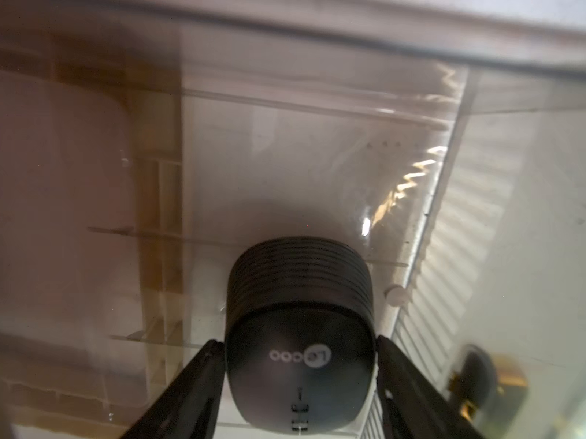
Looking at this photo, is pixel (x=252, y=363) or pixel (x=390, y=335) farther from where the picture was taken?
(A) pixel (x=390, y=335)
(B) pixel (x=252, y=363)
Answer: A
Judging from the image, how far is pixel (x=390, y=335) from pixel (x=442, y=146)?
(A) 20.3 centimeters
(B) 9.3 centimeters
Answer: B
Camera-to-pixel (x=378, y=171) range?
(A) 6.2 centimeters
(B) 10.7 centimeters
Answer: B
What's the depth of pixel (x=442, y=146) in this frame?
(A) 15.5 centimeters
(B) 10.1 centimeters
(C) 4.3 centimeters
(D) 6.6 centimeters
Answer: B
